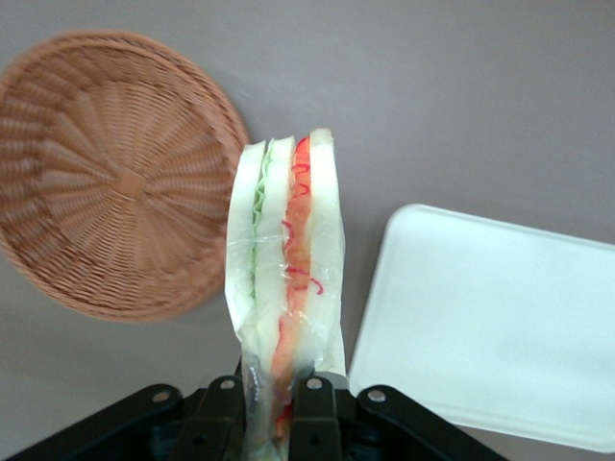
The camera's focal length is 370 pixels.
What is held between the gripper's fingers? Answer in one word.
Sandwich
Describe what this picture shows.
A black gripper holds a wrapped sandwich above a grey surface, with a round wicker basket on the left and a white tray on the right.
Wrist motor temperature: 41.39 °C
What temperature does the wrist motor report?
The wrist motor reports 41.39 °C.
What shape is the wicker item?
Round
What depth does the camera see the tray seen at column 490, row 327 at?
That's 45.5 centimetres.
